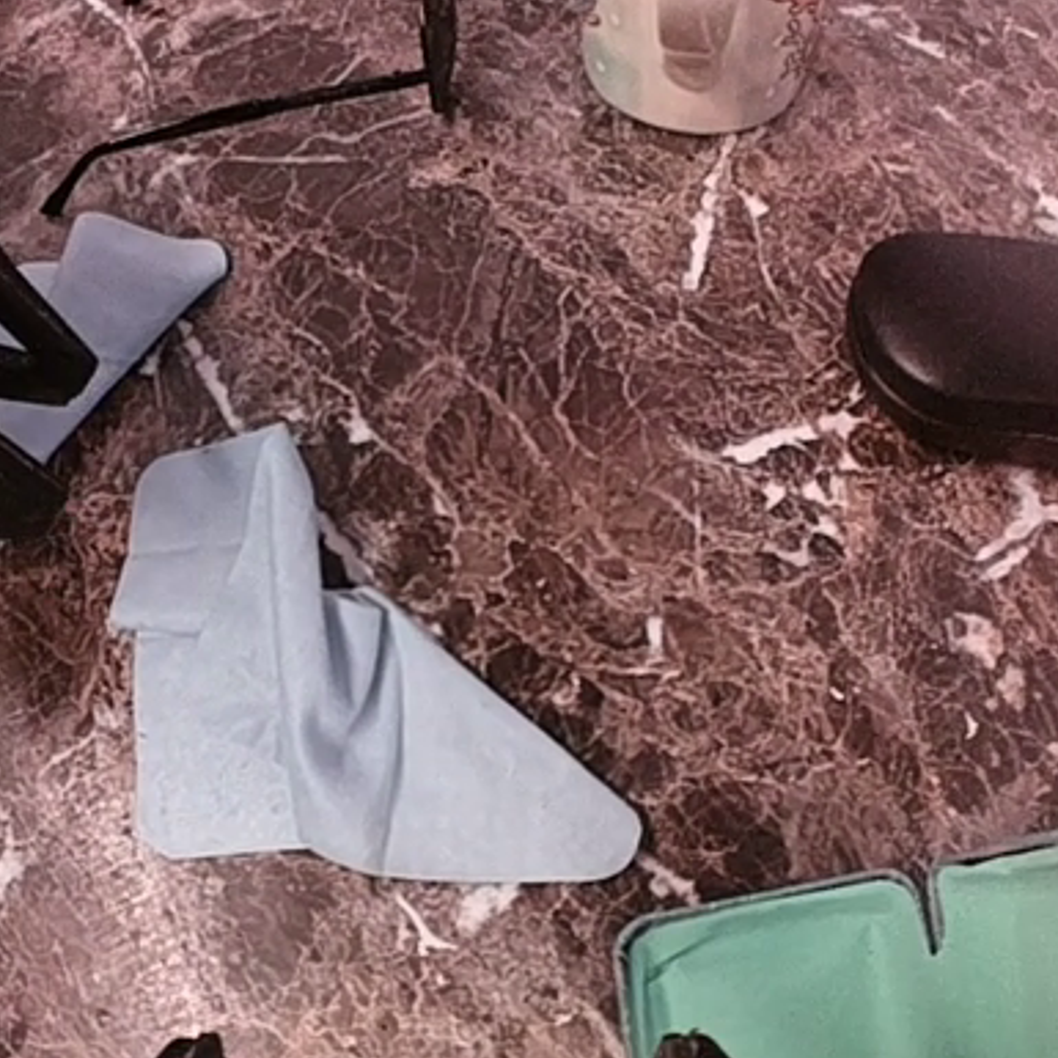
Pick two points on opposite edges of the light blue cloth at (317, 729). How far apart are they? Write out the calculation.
Actual size ≈ 8.0 cm
Edge pixels: (180, 855), (425, 631)
Apparent size = √((425 - 180)² + (855 - 631)²) = 332 px
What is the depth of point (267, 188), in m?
0.286
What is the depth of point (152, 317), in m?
0.263
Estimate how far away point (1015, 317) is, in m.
0.196
